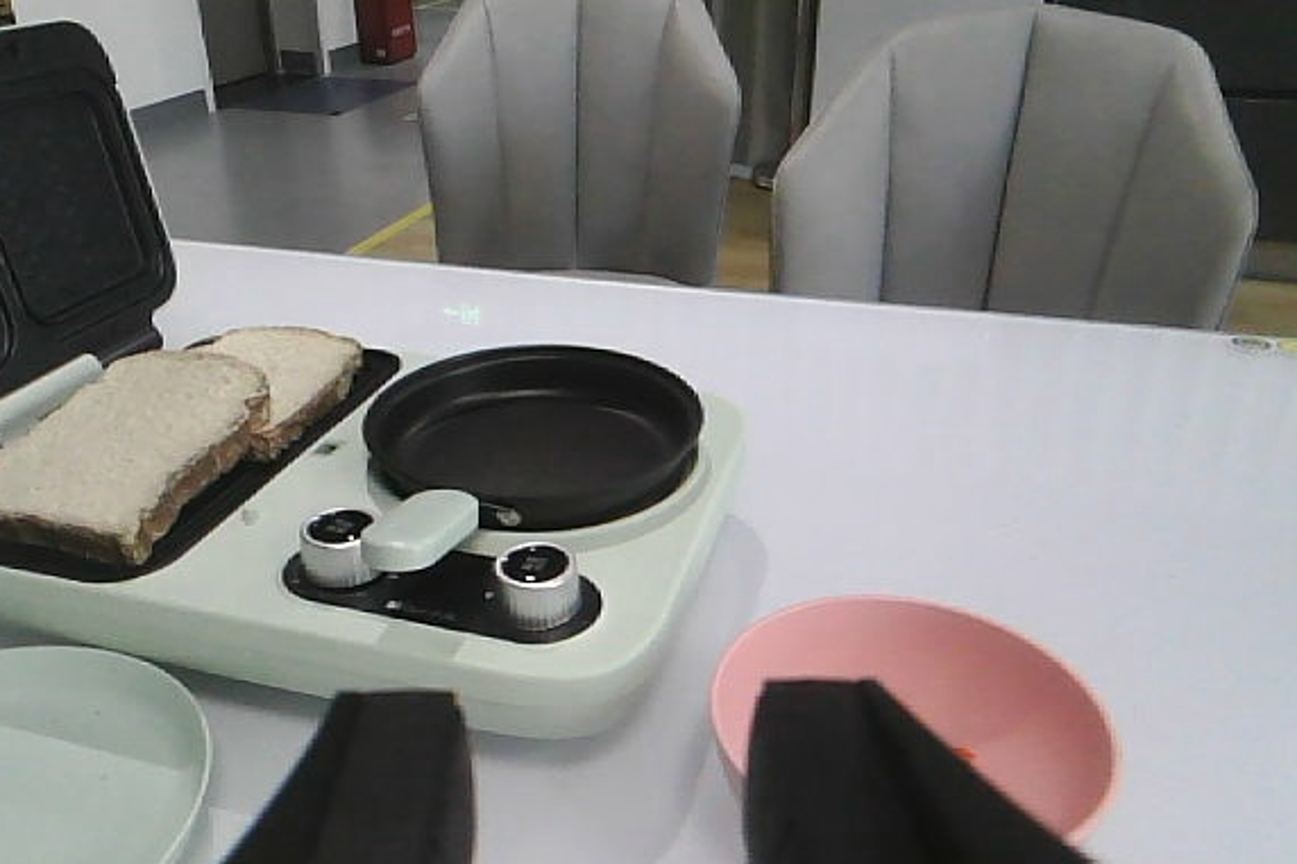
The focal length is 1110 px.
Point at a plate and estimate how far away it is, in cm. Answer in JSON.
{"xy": [32, 772], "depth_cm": 43.7}
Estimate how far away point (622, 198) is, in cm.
178.9
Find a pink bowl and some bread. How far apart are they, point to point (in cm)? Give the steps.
Pink bowl: at (980, 685), depth ≈ 42.3 cm
Bread: at (103, 475), depth ≈ 48.7 cm
Difference in the image plane ≈ 36.6 cm
Depth difference = 48.7 - 42.3 = 6.4 cm
Straight-line distance = √(difference in the image plane² + depth difference²) = √(36.6² + 6.4²) = 37.2 cm
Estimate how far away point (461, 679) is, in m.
0.41
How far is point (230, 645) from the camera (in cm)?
43.9
